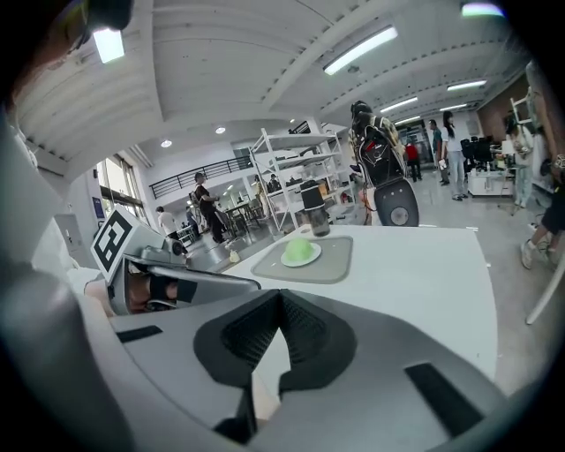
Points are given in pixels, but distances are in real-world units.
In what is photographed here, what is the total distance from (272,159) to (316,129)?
7.271 feet

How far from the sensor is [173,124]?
4.995ft

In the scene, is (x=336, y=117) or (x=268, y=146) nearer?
(x=268, y=146)

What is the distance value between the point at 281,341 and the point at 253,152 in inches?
102.42

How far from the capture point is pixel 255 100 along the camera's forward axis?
6.819 feet

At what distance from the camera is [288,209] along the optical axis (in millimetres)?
2191

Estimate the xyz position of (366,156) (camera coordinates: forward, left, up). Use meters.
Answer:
(0.870, -0.671, 0.516)

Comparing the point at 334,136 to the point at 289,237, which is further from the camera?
the point at 334,136

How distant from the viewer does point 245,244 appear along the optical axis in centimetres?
265.1

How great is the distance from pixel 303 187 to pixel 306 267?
1.082 feet

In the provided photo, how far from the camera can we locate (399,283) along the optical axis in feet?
0.73

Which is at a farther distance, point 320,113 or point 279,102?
point 320,113

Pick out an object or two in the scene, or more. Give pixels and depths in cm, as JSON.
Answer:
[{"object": "vegetable", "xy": [299, 250], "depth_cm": 44.6}]

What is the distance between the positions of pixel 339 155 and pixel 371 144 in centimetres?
239.0

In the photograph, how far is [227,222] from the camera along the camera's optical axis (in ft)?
10.33

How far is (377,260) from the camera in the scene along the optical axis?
0.32 m

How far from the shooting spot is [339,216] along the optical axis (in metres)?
2.36

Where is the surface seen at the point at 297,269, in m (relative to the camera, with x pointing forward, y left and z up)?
(0.415, -0.056, -0.152)
